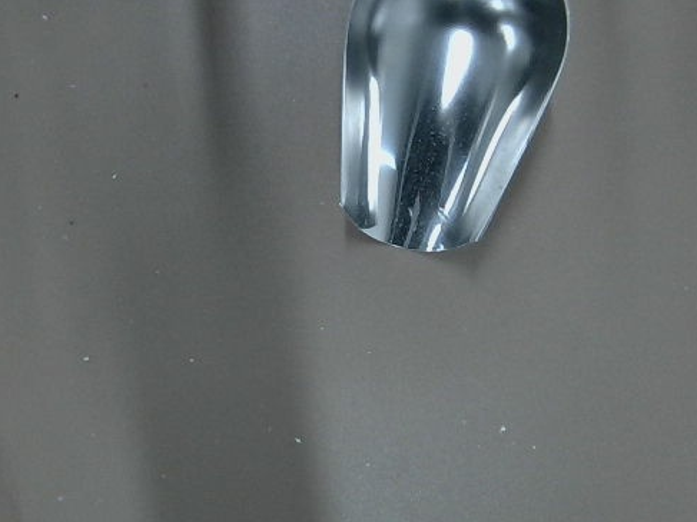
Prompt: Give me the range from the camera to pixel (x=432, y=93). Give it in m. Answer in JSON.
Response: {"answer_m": 0.303}

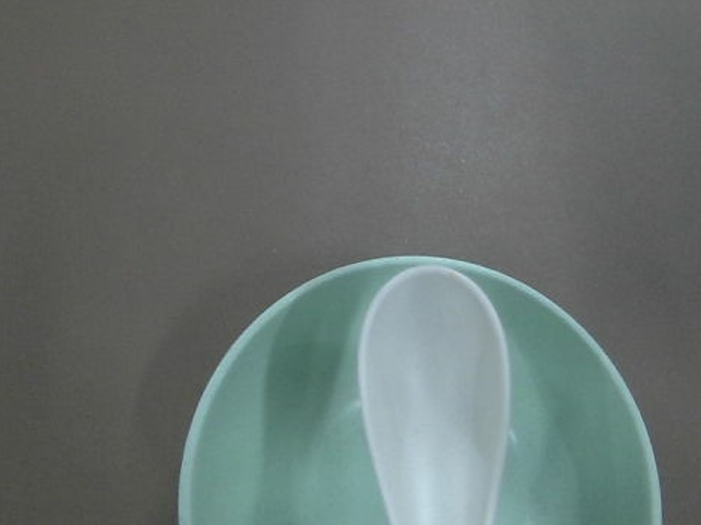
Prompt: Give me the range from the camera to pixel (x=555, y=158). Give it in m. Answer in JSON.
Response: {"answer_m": 0.304}

